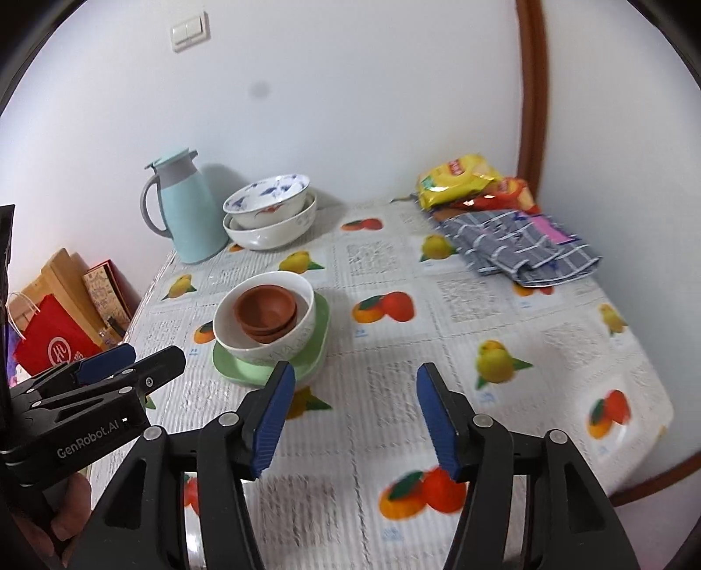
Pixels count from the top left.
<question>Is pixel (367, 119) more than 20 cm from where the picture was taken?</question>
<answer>yep</answer>
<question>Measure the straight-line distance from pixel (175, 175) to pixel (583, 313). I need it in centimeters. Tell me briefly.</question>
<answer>Estimated: 74.9 cm.</answer>
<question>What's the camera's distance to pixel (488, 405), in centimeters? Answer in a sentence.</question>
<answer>It's 24.8 cm away.</answer>
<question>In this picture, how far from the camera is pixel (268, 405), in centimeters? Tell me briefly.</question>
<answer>About 8.6 cm.</answer>
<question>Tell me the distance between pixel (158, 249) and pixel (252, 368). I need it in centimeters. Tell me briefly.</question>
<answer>Straight line: 58.6 cm.</answer>
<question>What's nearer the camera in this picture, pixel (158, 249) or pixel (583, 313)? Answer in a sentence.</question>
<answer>Pixel (583, 313) sits closer.</answer>
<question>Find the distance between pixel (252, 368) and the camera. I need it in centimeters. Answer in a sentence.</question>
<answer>It's roughly 28.6 cm from the lens.</answer>
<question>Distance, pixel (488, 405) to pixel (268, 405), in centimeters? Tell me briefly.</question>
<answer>roughly 24.8 cm</answer>
